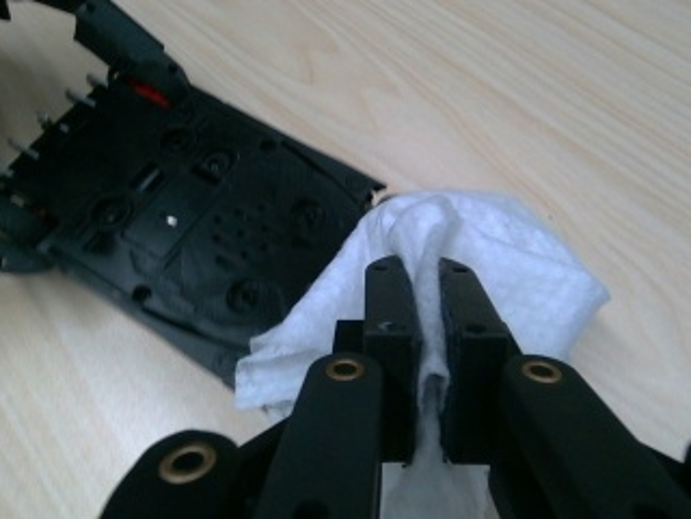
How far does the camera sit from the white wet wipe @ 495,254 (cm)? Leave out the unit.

10.1

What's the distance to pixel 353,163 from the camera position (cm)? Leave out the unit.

17.8

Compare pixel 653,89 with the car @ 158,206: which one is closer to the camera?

car @ 158,206

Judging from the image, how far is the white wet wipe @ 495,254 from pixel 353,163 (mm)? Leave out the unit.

89

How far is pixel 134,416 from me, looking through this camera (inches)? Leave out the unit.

5.3

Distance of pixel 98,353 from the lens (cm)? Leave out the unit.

14.6

